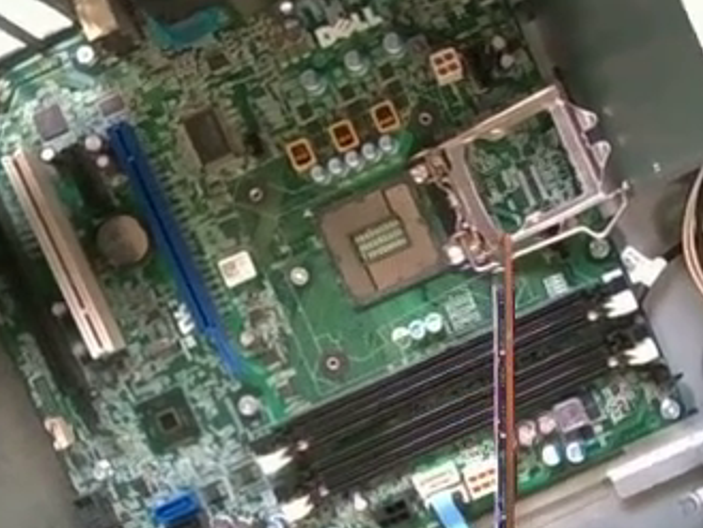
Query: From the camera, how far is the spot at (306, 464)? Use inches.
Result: 13.4 inches.
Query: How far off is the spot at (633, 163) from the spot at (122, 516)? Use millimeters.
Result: 248 millimeters.
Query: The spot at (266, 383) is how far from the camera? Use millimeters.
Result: 350 millimeters.
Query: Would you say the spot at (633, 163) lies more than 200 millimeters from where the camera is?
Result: Yes.
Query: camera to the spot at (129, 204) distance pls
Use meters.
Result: 0.357 meters.
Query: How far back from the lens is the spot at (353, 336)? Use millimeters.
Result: 346 millimeters.
